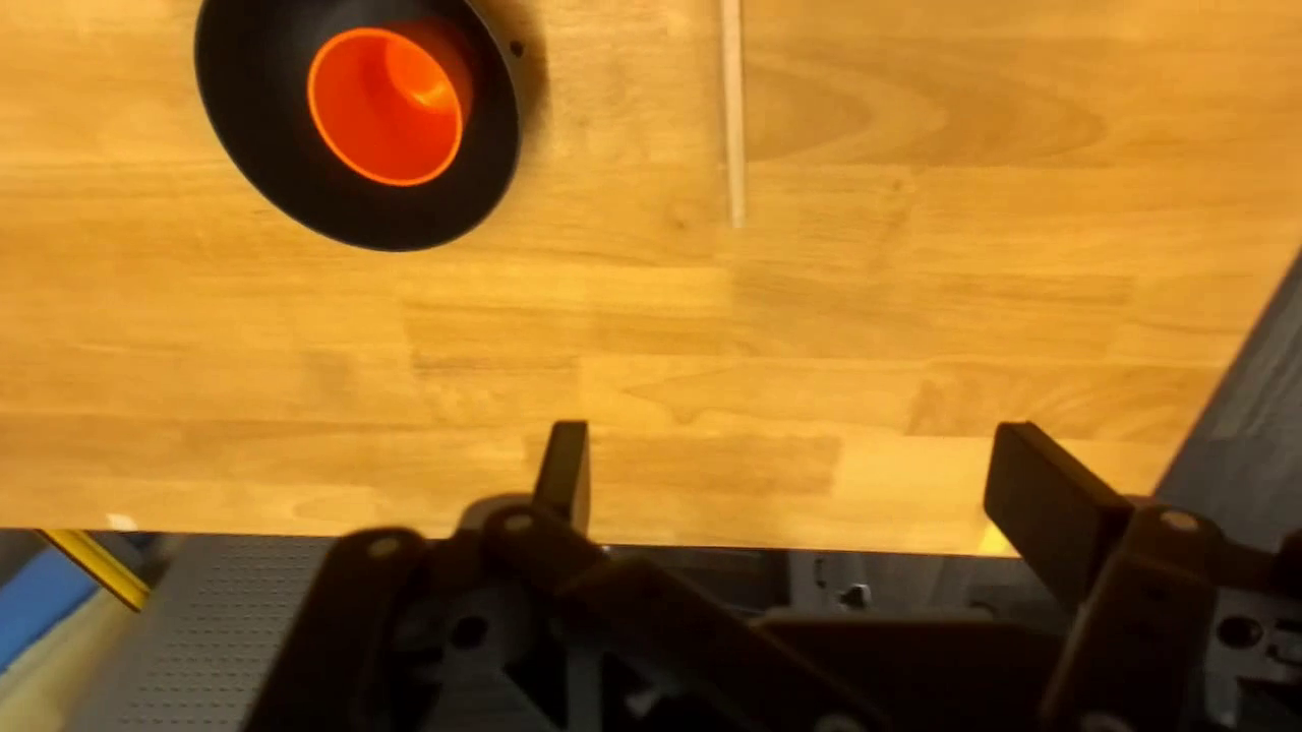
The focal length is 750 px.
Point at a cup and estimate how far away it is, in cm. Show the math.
Pixel: (386, 107)
Endpoints: (311, 114), (472, 98)
Apparent span = sqrt((472 - 311)^2 + (114 - 98)^2) = 162 px
Real span ≈ 9.2 cm
Depth = focal length * real span / apparent span = 750 * 9.2 / 162 = 42.6 cm
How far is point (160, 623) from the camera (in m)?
1.233
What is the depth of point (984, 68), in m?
0.442
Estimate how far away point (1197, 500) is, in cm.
160.3
